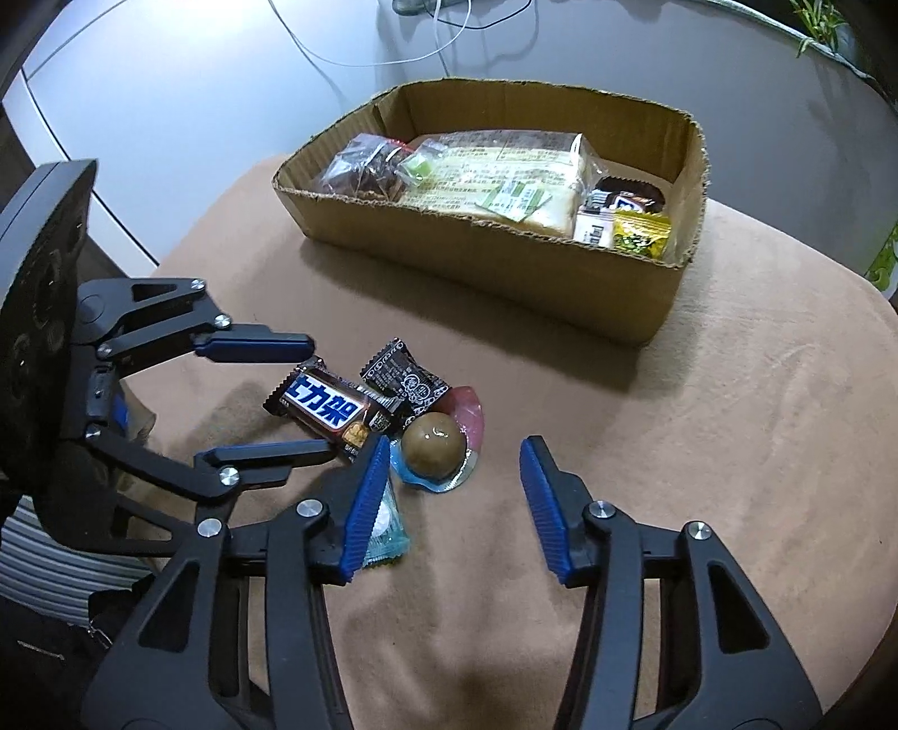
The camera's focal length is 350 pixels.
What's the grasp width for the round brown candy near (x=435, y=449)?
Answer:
About 3 centimetres.
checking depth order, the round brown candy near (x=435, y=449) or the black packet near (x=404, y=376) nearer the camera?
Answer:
The round brown candy.
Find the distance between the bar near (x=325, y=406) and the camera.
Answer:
About 15 centimetres.
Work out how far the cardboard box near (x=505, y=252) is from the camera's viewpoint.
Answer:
About 13 centimetres.
